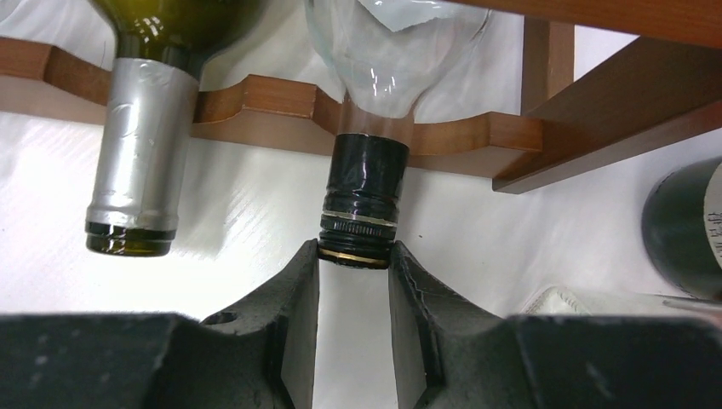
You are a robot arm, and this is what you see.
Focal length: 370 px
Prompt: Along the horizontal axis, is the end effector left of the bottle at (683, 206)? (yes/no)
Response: yes

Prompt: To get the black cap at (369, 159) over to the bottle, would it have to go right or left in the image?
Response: right

